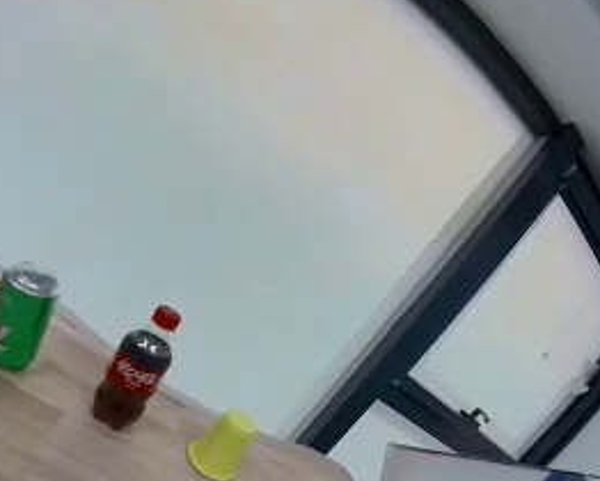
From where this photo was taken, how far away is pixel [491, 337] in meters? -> 0.981 metres
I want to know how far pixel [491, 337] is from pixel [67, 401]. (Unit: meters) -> 1.097 metres
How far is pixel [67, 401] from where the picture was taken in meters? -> 0.335 metres
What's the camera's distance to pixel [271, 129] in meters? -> 0.862 metres
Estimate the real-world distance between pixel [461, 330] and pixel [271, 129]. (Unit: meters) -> 0.756 metres
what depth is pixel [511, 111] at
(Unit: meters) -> 0.964 metres
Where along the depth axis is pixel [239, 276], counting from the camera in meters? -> 0.872 metres
